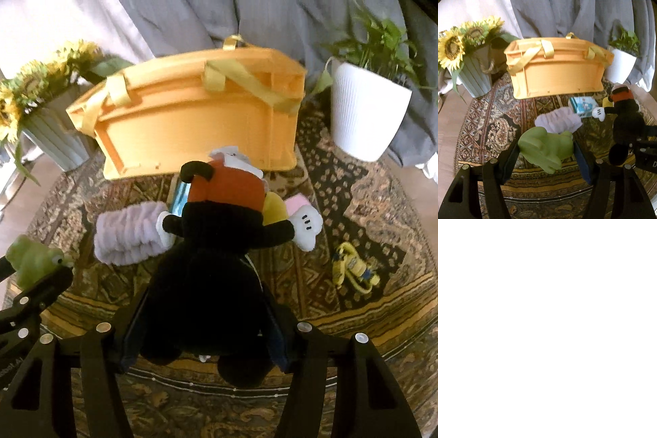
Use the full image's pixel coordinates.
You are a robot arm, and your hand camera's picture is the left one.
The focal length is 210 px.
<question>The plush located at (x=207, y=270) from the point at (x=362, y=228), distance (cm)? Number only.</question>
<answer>21.7</answer>
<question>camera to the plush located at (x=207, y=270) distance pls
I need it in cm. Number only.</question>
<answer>8.8</answer>
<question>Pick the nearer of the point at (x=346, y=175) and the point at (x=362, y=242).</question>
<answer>point at (x=362, y=242)</answer>
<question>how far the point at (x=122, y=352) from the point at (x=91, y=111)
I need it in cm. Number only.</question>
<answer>24.7</answer>
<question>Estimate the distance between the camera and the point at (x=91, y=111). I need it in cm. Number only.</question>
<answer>18.7</answer>
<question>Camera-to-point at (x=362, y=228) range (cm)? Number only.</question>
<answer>20.9</answer>
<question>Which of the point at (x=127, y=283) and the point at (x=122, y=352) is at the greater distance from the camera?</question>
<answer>point at (x=127, y=283)</answer>
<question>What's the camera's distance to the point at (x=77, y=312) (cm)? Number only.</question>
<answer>18.0</answer>
